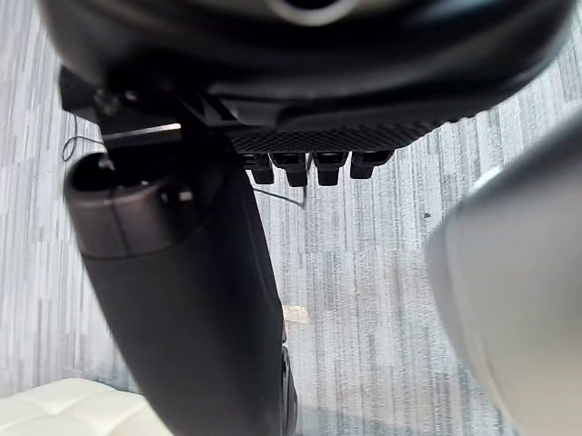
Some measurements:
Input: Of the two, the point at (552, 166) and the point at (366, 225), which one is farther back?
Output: point at (366, 225)
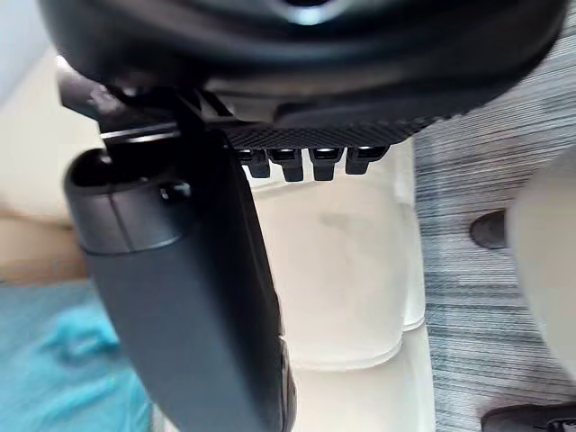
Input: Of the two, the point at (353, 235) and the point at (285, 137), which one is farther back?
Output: point at (353, 235)
